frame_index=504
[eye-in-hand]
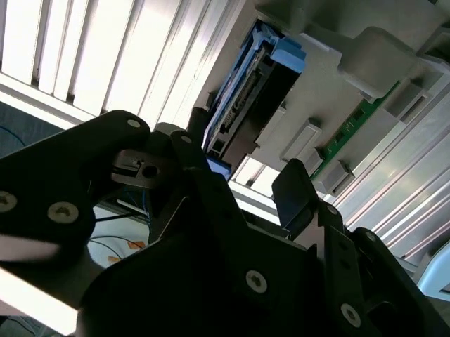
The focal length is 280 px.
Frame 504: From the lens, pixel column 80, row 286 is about 61 millimetres away.
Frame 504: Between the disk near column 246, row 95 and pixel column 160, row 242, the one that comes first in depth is pixel column 160, row 242.
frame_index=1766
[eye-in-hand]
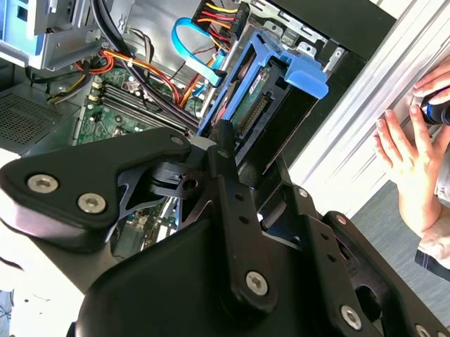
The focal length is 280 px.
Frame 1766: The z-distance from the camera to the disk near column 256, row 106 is 133 millimetres.
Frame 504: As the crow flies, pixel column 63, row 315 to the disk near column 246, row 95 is 123 millimetres.
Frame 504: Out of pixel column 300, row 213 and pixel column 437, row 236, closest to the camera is pixel column 300, row 213.
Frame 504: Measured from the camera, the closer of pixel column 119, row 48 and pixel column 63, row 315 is pixel column 63, row 315.
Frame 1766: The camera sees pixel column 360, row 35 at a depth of 220 millimetres.
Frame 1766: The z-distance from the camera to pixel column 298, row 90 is 119 millimetres.
